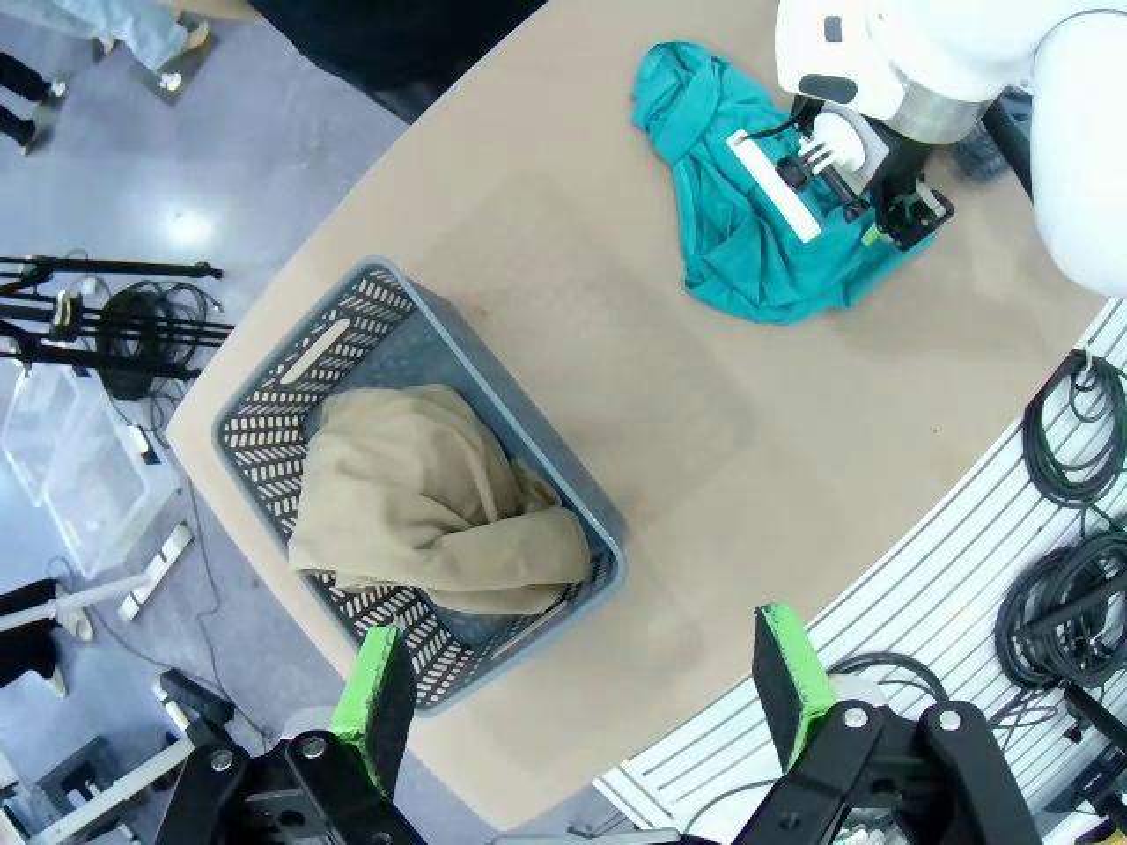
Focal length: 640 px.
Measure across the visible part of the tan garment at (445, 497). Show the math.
Physical span ≈ 21.5 cm
Endpoints: (306, 469), (579, 524)
Apparent span = sqrt((579 - 306)^2 + (524 - 469)^2) = 278 px
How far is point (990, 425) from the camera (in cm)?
48.4
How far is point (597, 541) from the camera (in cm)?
51.8
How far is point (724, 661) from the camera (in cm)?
54.1
